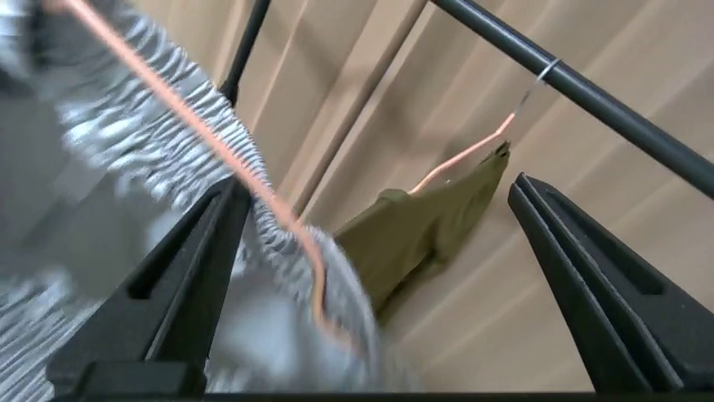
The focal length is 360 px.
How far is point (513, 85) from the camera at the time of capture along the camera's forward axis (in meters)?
0.532

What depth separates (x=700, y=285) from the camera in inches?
20.75

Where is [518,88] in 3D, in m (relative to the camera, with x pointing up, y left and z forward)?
(0.168, -0.245, 0.532)

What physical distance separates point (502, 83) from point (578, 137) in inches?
5.32

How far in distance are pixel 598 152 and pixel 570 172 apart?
0.149 feet

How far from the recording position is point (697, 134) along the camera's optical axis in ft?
1.505

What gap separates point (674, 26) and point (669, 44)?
0.066ft

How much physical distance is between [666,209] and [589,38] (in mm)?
264

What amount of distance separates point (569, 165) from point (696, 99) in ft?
0.522

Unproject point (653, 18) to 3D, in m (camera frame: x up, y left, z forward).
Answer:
(0.230, -0.375, 0.445)

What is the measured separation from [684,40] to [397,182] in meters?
0.440

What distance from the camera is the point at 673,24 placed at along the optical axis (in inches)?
17.28

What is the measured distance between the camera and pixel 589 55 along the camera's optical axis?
483mm

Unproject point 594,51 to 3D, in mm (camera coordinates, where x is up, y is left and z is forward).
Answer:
(202, -324, 480)

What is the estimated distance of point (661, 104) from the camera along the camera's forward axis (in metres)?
0.466

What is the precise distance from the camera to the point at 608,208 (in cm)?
54.2

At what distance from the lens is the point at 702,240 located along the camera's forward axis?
1.645ft

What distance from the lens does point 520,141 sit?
56.0cm
